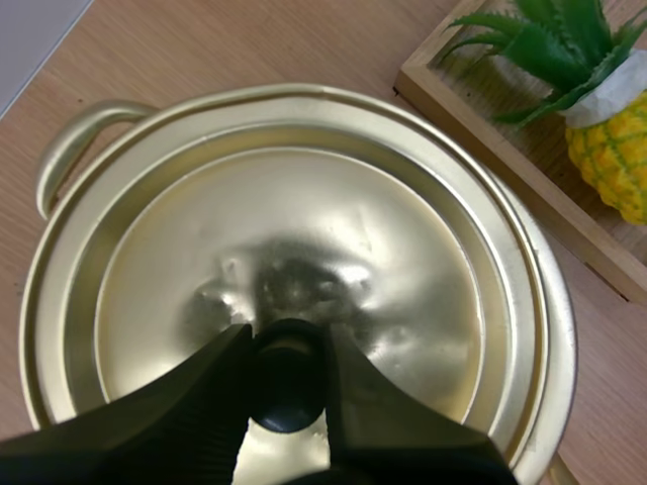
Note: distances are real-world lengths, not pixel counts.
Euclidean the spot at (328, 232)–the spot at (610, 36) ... 0.122 meters
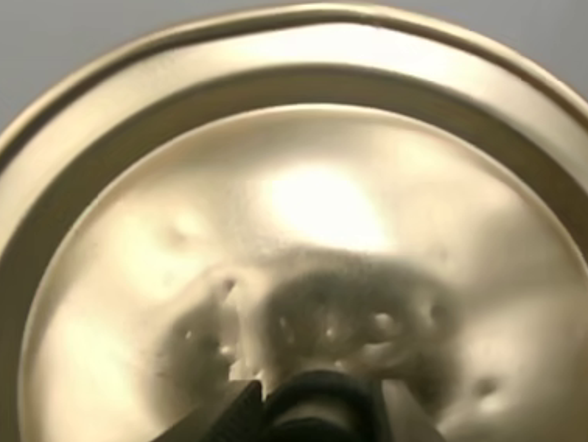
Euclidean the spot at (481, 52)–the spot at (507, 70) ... 0.007 meters
